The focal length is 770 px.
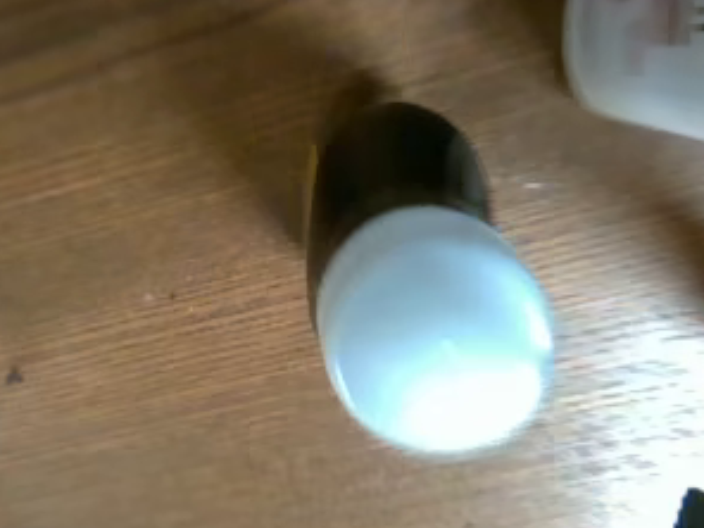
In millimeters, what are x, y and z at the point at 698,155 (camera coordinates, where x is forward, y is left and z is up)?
(211, -87, 28)

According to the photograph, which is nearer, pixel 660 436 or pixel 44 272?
pixel 44 272

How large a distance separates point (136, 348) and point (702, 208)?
157mm

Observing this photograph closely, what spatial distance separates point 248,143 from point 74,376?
3.38 inches

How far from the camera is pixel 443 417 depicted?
0.103 metres

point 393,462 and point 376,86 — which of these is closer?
point 376,86

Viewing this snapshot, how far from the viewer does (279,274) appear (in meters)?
0.213

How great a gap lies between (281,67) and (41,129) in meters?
0.066

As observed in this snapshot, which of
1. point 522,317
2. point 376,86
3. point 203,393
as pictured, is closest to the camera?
point 522,317

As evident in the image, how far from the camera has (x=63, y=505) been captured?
230 millimetres

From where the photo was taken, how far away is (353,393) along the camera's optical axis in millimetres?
104

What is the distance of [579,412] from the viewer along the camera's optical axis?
230 mm

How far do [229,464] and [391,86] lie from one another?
0.390ft

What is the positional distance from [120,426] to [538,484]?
125 millimetres

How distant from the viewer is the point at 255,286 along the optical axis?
0.214 meters

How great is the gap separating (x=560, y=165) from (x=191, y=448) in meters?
0.131

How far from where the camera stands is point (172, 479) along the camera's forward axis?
0.752 feet

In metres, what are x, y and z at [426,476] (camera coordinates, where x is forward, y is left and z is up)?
(0.234, -0.021, -0.063)

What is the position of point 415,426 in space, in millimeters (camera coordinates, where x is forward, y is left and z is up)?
(104, -8, -22)

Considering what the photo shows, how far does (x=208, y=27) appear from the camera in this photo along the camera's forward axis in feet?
0.635

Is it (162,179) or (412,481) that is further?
(412,481)

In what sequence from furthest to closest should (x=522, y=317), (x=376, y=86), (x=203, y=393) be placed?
(x=203, y=393) → (x=376, y=86) → (x=522, y=317)

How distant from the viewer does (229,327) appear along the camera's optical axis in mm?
217
